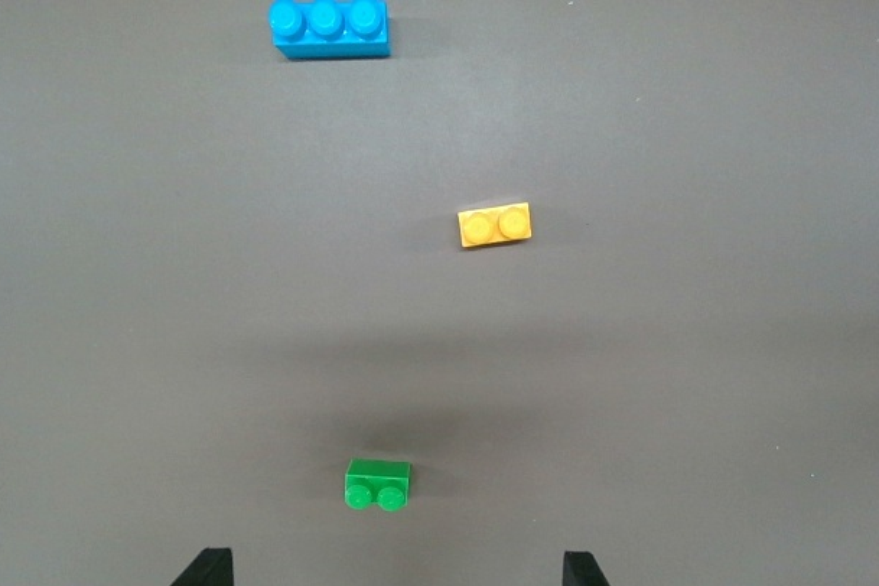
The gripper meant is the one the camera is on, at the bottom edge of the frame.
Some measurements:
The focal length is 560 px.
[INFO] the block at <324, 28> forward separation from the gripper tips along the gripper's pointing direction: 31.2 cm
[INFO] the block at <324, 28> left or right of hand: Left
